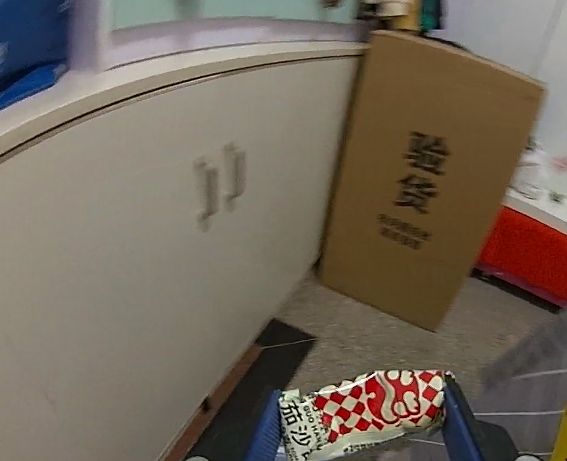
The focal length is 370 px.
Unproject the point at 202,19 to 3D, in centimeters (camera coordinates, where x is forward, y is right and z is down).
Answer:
(52.8, -14.8, -34.9)

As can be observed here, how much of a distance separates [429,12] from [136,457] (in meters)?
1.340

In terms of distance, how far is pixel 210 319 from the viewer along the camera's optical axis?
0.715 m

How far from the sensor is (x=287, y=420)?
4.16 inches

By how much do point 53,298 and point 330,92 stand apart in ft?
2.296

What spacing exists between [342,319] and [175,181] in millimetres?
793

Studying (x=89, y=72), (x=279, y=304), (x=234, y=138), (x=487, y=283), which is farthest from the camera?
(x=487, y=283)

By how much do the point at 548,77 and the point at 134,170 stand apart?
1494 mm

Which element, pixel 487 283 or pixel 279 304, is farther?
pixel 487 283

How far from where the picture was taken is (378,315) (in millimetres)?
1150

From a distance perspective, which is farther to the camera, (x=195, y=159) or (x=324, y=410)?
(x=195, y=159)

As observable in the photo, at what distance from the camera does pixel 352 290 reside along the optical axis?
1190 millimetres

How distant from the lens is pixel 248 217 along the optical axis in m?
0.722

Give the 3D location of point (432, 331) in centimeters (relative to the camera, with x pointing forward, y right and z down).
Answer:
(110.6, 48.7, 32.6)

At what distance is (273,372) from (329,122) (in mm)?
667

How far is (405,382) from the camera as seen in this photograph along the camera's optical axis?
0.337 feet

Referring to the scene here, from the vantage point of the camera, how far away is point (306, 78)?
0.697 metres

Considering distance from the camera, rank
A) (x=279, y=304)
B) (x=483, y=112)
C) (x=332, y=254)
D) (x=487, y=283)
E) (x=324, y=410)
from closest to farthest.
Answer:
(x=324, y=410), (x=483, y=112), (x=279, y=304), (x=332, y=254), (x=487, y=283)

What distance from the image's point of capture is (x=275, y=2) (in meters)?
0.639

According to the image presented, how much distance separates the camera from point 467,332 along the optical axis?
1.111 meters

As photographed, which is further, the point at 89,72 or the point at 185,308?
the point at 185,308

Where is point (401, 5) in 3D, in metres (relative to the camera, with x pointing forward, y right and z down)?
(0.884, 0.290, -0.667)

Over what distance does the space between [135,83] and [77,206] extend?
14.3 centimetres
